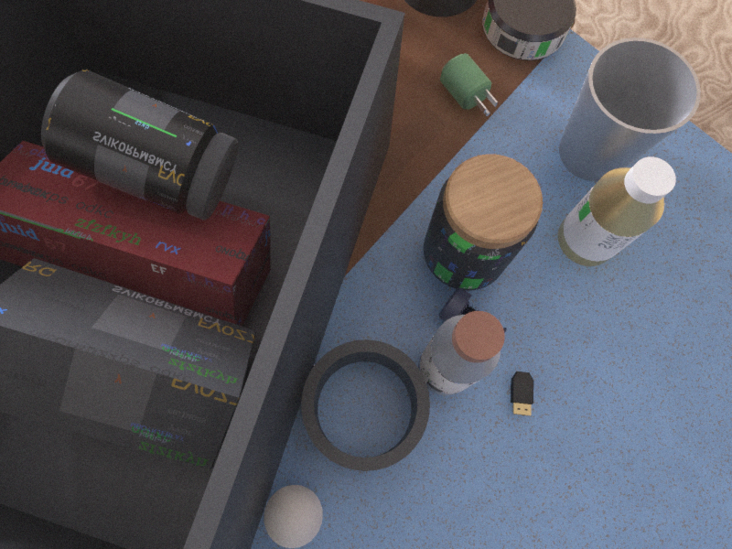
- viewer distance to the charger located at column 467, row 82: 0.526 m.
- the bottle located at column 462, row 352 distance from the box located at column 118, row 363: 0.209 m.
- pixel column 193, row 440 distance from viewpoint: 0.376 m.
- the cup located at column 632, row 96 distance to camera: 0.503 m.
